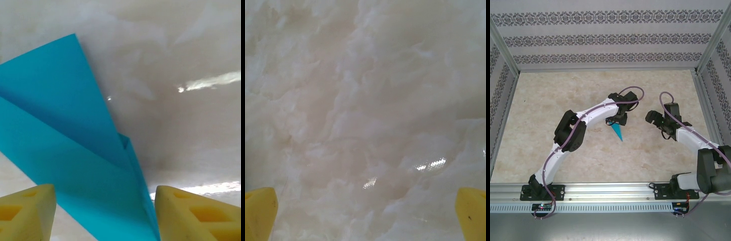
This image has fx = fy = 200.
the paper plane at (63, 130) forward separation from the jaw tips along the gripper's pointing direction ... 0.8 inches.
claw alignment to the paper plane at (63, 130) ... 0.9 inches left / 0.9 inches up.
